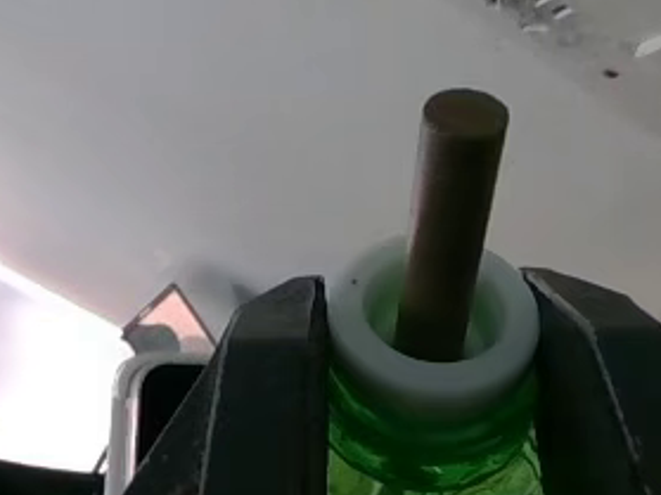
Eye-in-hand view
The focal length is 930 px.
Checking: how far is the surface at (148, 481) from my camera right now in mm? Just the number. 69
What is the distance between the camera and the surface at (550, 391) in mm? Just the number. 88
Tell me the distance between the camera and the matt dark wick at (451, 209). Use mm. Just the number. 81
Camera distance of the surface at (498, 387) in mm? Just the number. 87
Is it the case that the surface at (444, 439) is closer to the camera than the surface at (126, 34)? yes
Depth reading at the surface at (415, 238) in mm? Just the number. 86
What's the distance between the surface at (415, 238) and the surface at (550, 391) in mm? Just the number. 20
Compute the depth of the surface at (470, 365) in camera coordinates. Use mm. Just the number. 87
